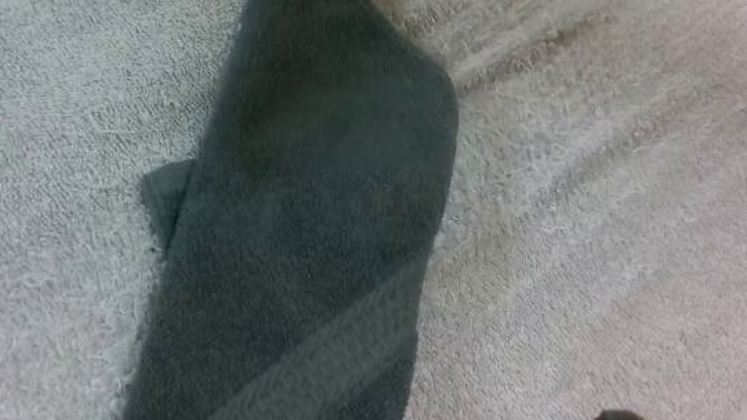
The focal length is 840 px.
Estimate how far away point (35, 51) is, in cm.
37.1
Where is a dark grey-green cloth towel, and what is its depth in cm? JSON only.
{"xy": [275, 372], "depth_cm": 33.6}
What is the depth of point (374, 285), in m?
0.37
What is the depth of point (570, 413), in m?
0.37
